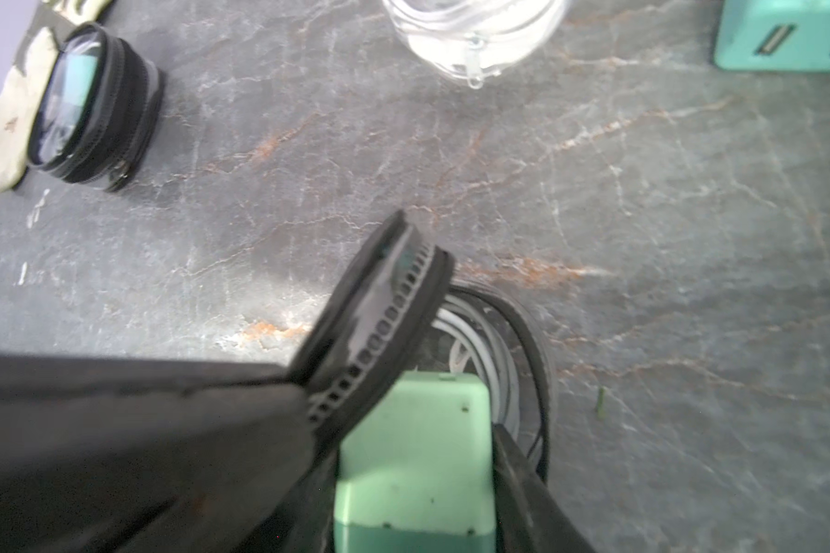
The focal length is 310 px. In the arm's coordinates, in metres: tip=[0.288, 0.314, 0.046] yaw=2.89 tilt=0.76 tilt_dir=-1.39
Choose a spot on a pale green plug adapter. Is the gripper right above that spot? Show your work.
Pale green plug adapter: pixel (415, 459)
Going straight down, the gripper lands at: (412, 445)
Error right in the picture ≈ 0.009 m
Error up in the picture ≈ 0.004 m
Picture right, in the arm's axes = (cos(yaw), sin(yaw)) = (cos(2.89), sin(2.89)) = (-0.969, 0.249)
Picture up, in the arm's axes = (-sin(yaw), cos(yaw)) = (-0.249, -0.969)
Move = error right · picture right + error up · picture up = 0.009 · (-0.969, 0.249) + 0.004 · (-0.249, -0.969) = (-0.010, -0.002) m
Goal = tip + move = (0.288, 0.314) + (-0.010, -0.002) = (0.278, 0.312) m
Distance to move = √((-0.010)² + (-0.002)²) = 0.010 m
Lined up (within 0.02 m)? 0.010 < 0.02, so yes
